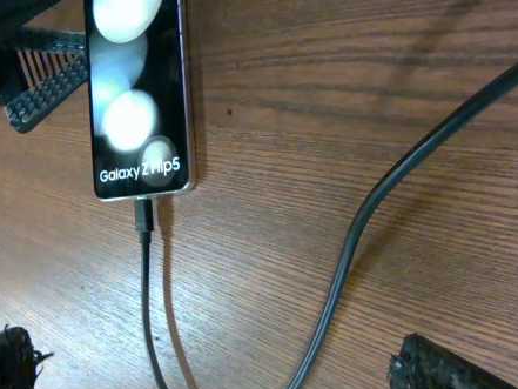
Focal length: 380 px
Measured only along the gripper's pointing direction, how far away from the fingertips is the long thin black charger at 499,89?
~5.1 cm.
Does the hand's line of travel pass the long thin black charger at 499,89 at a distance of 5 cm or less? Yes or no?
No.
